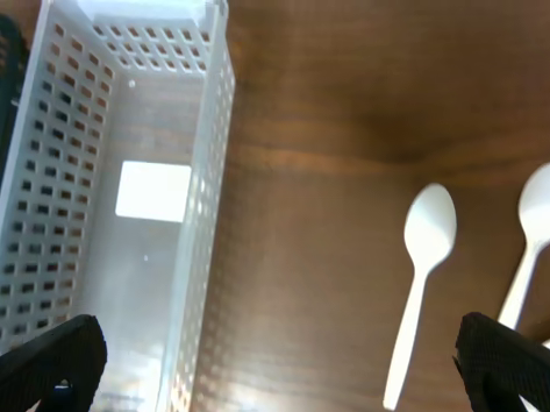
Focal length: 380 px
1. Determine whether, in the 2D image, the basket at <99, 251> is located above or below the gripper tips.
above
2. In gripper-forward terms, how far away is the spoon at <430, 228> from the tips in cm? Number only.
18.1
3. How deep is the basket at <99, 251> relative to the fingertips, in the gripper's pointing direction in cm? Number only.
19.2
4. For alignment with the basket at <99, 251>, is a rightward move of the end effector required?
no
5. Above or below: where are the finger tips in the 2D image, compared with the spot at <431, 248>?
below
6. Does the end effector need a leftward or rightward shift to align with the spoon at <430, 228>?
right
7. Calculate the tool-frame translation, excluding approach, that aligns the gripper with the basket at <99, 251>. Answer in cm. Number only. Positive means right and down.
-14.3, 8.9
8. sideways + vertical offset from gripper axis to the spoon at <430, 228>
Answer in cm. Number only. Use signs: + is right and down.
11.8, 6.1
